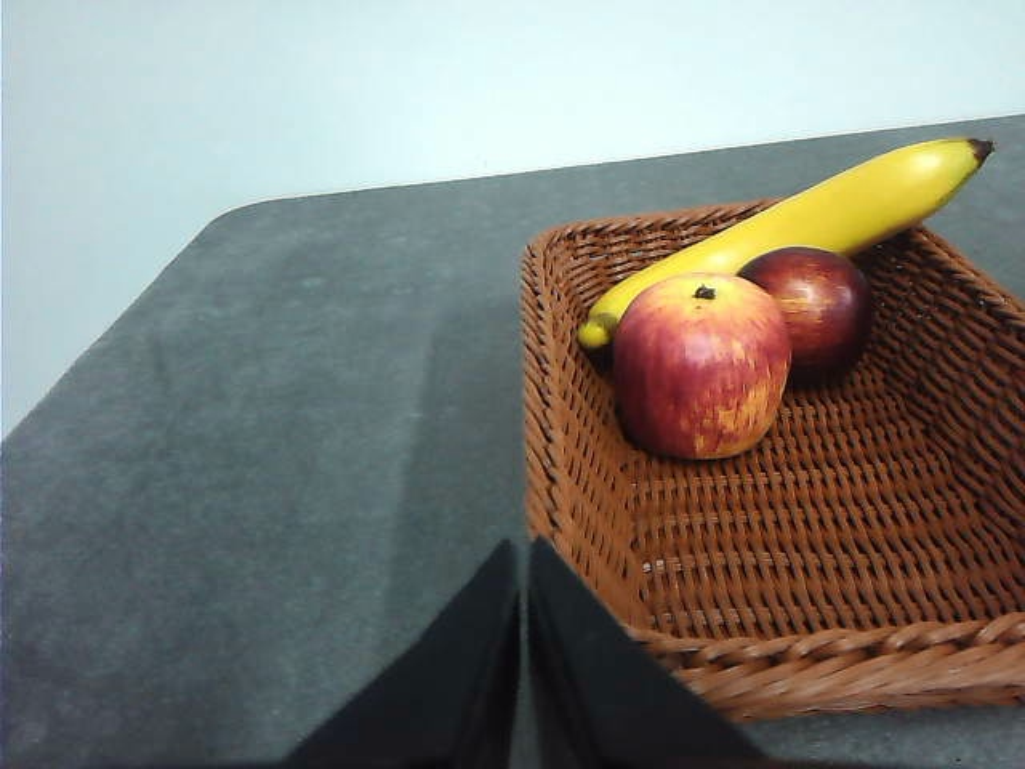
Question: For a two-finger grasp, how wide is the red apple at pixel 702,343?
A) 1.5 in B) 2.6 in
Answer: B) 2.6 in

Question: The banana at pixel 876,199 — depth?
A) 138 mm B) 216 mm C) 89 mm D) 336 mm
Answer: D) 336 mm

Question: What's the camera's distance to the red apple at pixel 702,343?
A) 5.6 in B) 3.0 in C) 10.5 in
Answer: C) 10.5 in

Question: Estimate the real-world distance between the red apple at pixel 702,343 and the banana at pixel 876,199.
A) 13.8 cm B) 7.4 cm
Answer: A) 13.8 cm

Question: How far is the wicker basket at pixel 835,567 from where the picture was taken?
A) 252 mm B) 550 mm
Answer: A) 252 mm

